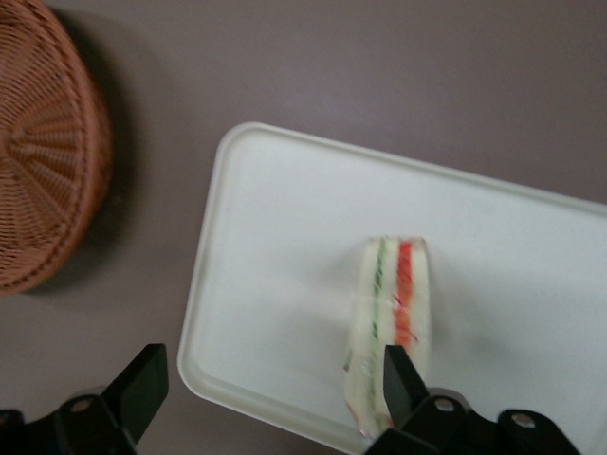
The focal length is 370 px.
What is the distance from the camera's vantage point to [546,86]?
10.64 inches

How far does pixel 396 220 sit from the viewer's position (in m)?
0.30

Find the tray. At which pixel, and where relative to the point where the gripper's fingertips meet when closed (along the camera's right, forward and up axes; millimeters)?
[285,227], offset (-7, 163, 56)

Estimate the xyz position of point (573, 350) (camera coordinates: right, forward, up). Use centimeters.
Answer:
(21.1, 28.8, -9.3)

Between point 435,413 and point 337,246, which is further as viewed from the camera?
point 337,246

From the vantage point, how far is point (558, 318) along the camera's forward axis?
28.8 cm

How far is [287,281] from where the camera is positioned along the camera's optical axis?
0.33 m

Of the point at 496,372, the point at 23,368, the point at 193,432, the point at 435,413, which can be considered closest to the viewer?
the point at 435,413

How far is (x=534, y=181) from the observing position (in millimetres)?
280

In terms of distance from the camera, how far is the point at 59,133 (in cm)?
34.6

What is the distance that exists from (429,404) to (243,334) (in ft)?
0.88

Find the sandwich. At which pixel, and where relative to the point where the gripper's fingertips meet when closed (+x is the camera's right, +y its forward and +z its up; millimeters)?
(391, 323), offset (79, 127, -20)

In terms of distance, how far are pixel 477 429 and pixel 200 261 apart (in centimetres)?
28.5

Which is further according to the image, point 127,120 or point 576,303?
point 127,120

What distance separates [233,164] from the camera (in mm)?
327

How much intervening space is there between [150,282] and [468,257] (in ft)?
0.97

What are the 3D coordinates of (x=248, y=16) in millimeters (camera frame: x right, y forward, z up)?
(-49, 310, 183)

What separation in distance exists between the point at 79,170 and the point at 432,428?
0.31m

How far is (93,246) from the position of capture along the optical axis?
37.2 cm
